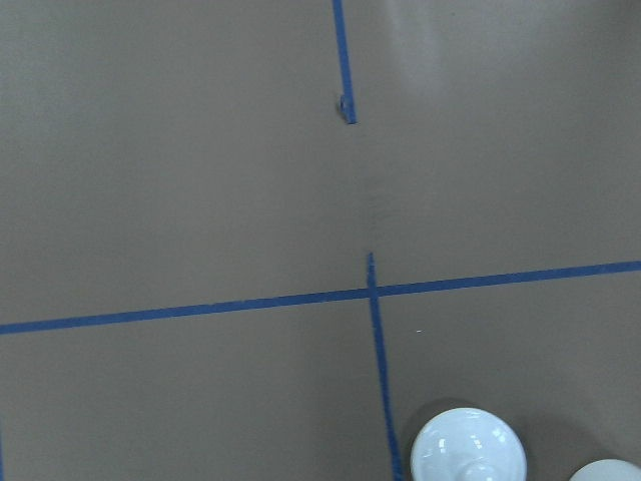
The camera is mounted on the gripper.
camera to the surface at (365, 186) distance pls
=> 0.477 meters from the camera.
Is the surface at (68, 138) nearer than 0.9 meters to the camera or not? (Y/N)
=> Y
